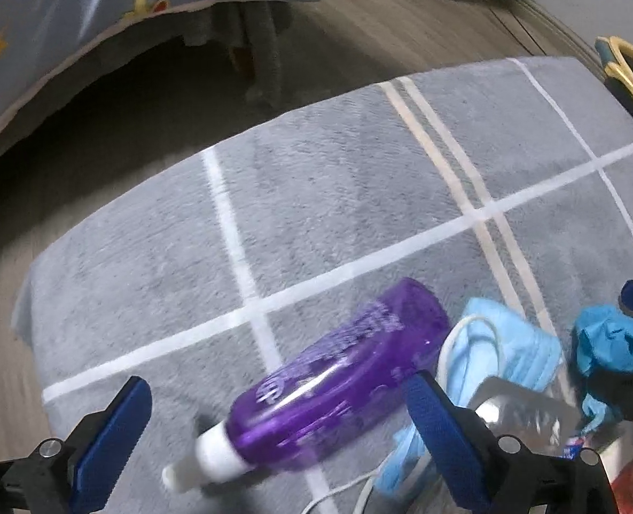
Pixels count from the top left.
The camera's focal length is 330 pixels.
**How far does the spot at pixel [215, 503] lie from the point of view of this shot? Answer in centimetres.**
11.1

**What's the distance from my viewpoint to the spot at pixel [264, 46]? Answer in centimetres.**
42.6

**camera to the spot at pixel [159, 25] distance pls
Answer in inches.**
13.7

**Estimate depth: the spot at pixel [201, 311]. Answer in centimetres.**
14.4

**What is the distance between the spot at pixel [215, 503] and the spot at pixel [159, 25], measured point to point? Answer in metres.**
0.536

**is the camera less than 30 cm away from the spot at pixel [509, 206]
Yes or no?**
Yes.

